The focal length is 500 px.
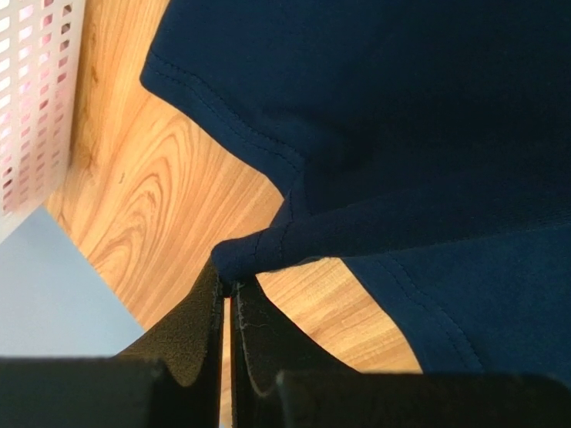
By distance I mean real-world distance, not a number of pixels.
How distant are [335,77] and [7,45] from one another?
13.5 cm

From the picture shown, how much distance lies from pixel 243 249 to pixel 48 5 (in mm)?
153

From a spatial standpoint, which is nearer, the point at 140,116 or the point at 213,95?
the point at 213,95

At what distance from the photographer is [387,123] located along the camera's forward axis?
0.587 ft

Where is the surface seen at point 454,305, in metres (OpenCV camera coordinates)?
(0.065, 0.036, 0.203)

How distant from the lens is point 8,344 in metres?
0.406

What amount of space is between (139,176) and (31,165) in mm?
62

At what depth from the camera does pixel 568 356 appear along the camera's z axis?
184mm

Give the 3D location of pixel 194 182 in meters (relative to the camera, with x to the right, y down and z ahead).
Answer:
(-0.049, -0.017, 0.264)

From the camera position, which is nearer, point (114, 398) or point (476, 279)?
point (114, 398)

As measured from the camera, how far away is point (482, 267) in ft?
0.618

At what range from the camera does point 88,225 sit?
36.6cm

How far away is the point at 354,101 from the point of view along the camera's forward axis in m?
0.182

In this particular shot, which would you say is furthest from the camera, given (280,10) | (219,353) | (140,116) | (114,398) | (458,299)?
(140,116)

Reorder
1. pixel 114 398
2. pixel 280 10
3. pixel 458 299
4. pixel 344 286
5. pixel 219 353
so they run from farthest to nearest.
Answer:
pixel 344 286 > pixel 458 299 > pixel 280 10 > pixel 219 353 > pixel 114 398

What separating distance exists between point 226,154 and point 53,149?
12.5cm

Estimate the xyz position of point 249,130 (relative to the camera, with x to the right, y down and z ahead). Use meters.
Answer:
(-0.016, -0.035, 0.208)

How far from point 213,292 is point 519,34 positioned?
0.110 metres

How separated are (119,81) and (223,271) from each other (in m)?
0.177

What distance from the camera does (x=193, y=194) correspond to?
0.269 metres

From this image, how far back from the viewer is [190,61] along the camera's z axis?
203mm

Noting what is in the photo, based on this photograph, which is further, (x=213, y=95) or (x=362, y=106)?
(x=213, y=95)

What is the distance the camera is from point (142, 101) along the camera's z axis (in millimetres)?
258
